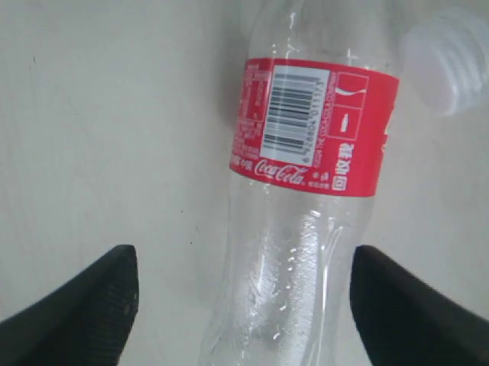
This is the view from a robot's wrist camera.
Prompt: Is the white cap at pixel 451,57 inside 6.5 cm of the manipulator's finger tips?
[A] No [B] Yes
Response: A

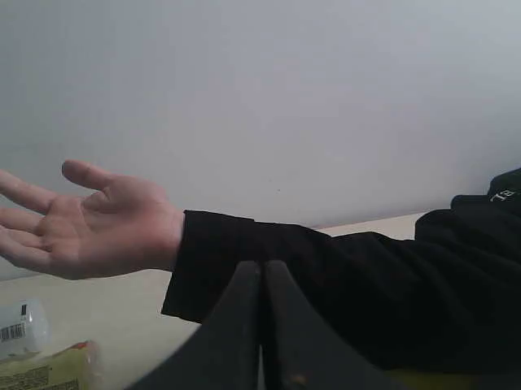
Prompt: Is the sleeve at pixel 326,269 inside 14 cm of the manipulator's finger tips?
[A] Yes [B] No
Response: B

